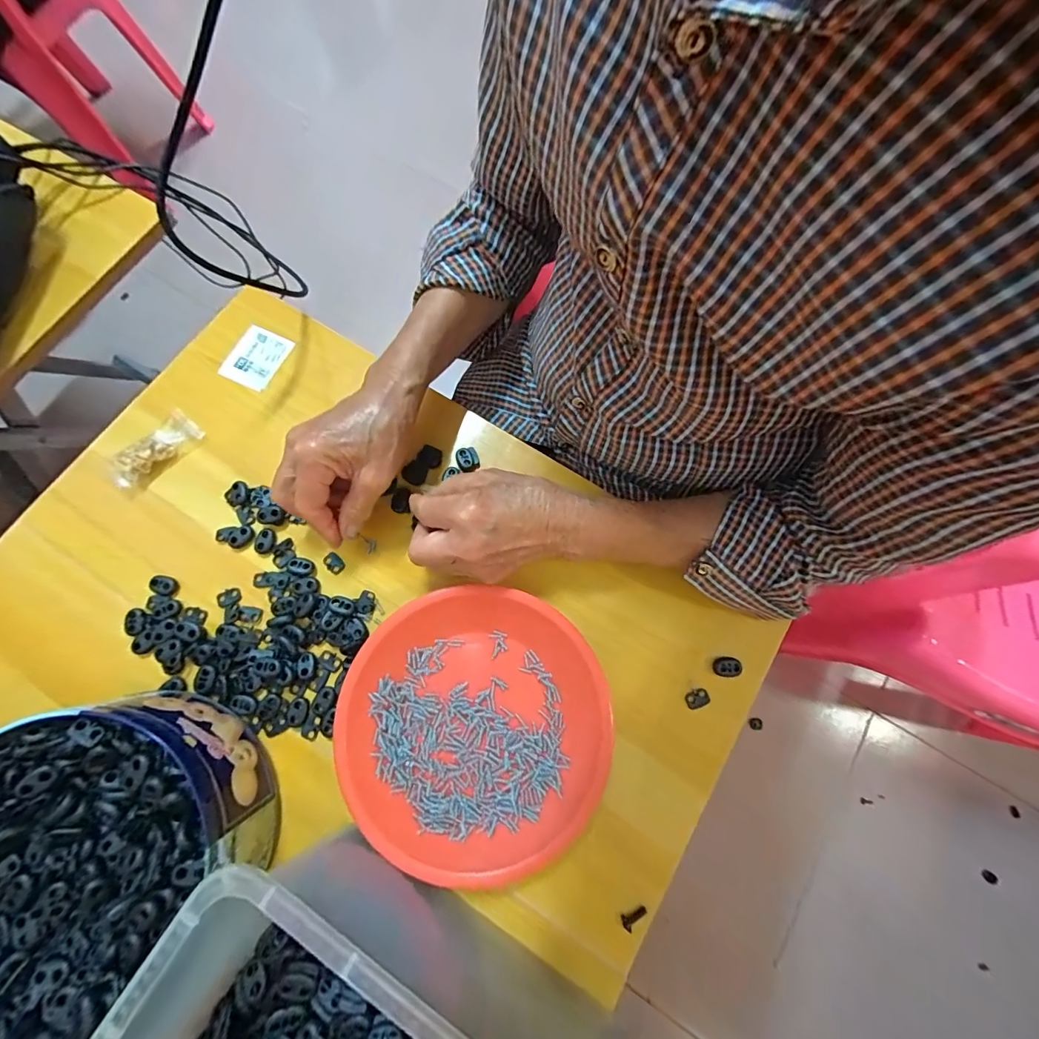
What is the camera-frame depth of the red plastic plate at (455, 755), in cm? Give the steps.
Opposite edges: (472, 584), (472, 889)
Real size parallel to the image plane ≈ 22.6 cm
Size in pixels = 889 − 584 = 305 px
Focal length ≈ 440 px
Depth = focal length × real size / size in pixels = 440 × 22.6 / 305 = 32.6 cm
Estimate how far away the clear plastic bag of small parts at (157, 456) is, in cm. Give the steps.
Opposite edges: (115, 483), (193, 421)
Real size parallel to the image plane ≈ 8.9 cm
Size in pixels = √((193 − 115)² + (483 − 421)²) = 100 px
Depth = focal length × real size / size in pixels = 440 × 8.9 / 100 = 39.2 cm
